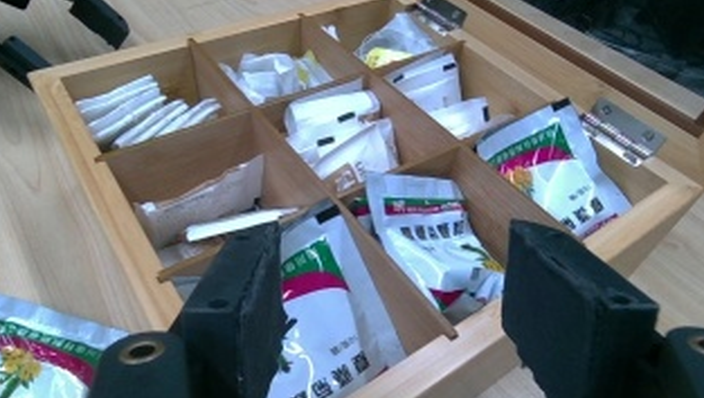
Operator: Looking at this photo, what's the depth of pixel <410, 234> (metres)? Digits only.
Robot: 0.199
Operator: Looking at this photo, what's the depth of pixel <403, 118> (metres)? Digits only.
Robot: 0.251
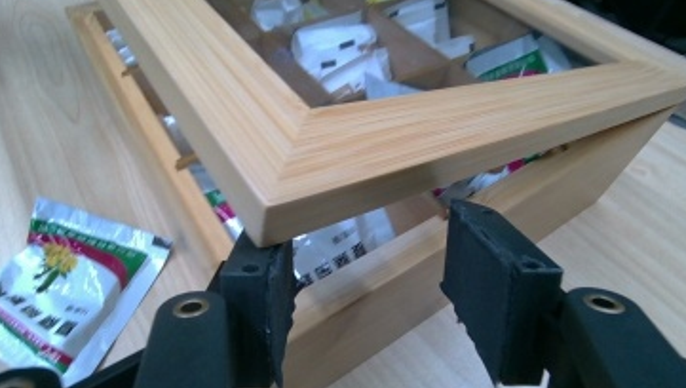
Operator: Looking at this photo, what's the depth of pixel <445, 134> (metres)? Digits only.
Robot: 0.101
Operator: Looking at this photo, what's the depth of pixel <571, 172> (metres)? Digits only.
Robot: 0.173
